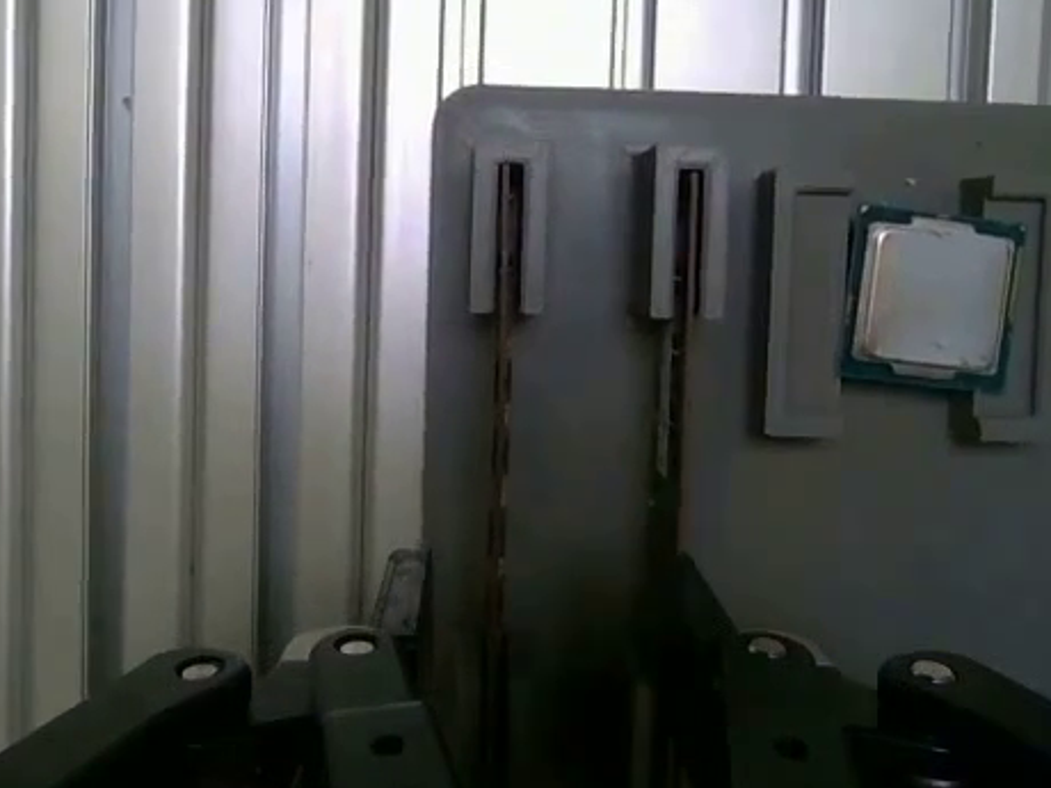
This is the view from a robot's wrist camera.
<question>If the image were rotated by four quarter turns, would the square silver processor chip located at (935, 293) sit on the left or right?
A. left
B. right</question>
<answer>B.</answer>
<question>Suppose the grey parts tray located at (873, 521) gets bumped leftward in the photo. Does that move it toward the centre?
A. no
B. yes</question>
<answer>B.</answer>
<question>A vertical line starts at the photo's centre and slides sideways. To reach a side edge without ever crossing the square silver processor chip located at (935, 293), which way should it slide, right or left?
A. right
B. left</question>
<answer>B.</answer>
